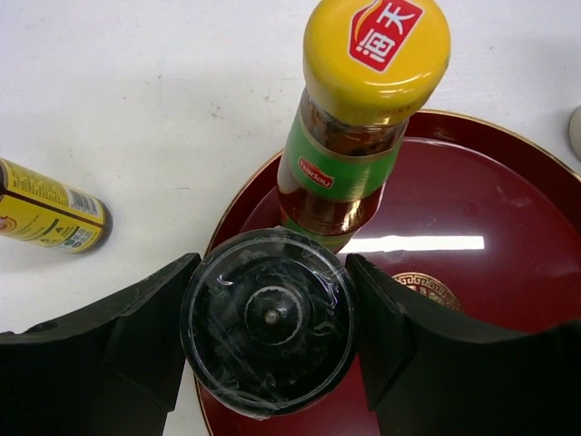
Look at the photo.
Pixel <216, 16> or pixel <398, 330>, farther from camera?
1. pixel <398, 330>
2. pixel <216, 16>
2
Tell me the distance from the viewpoint to pixel <82, 139>.
1. 120 centimeters
2. 28 centimeters
3. 58 centimeters
2
I need the actual distance from pixel <82, 139> to pixel <417, 119>, not the on-screen one.
1. 57 centimeters
2. 12 centimeters
3. 26 centimeters
3
